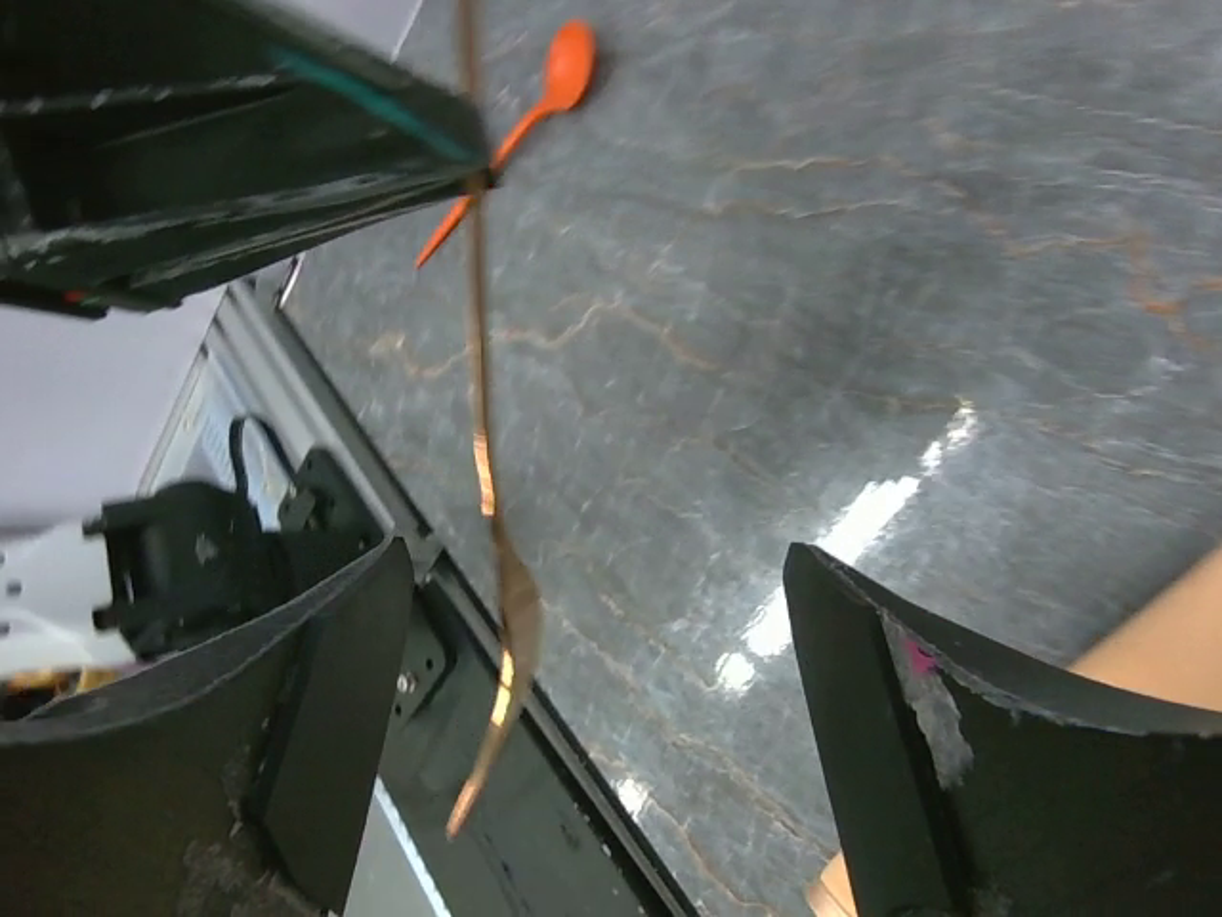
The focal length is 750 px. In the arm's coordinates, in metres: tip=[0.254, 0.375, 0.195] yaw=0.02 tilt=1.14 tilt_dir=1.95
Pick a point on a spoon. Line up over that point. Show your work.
Spoon: pixel (569, 56)
Spot straight below the gripper: (880, 568)
Gap right in the image ≈ -0.136 m
Gap up in the image ≈ 0.267 m
Image right, in the arm's axes = (cos(yaw), sin(yaw)) = (cos(0.02), sin(0.02)) = (1.000, 0.020)
Image up, in the arm's axes = (-sin(yaw), cos(yaw)) = (-0.020, 1.000)
Move = gap right · image right + gap up · image up = -0.136 · (1.000, 0.020) + 0.267 · (-0.020, 1.000) = (-0.141, 0.264) m
New position = tip + move = (0.254, 0.375) + (-0.141, 0.264) = (0.113, 0.639) m
Length of the move = √((-0.141)² + 0.264²) = 0.299 m
Already lined up (within 0.02 m)? 0.299 ≥ 0.02, so no
